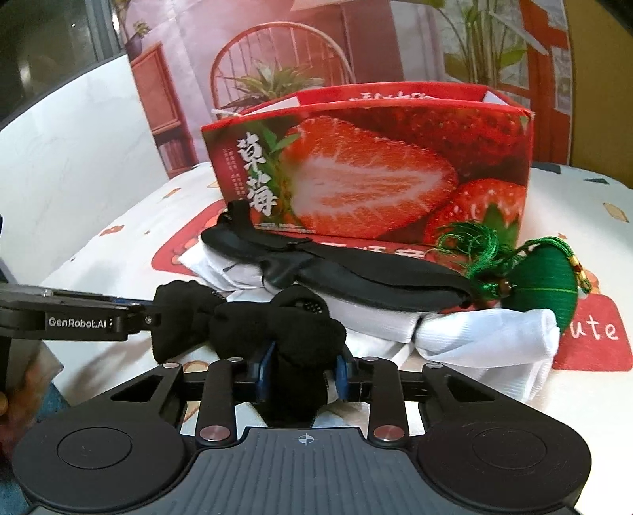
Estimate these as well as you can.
nearest to cam (the green tasselled pouch|the spot at pixel column 154, row 124)	the green tasselled pouch
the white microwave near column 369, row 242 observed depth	not visible
the spot at pixel column 285, row 161 distance to camera	10.5 inches
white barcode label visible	false
pixel of the white sock	column 482, row 336
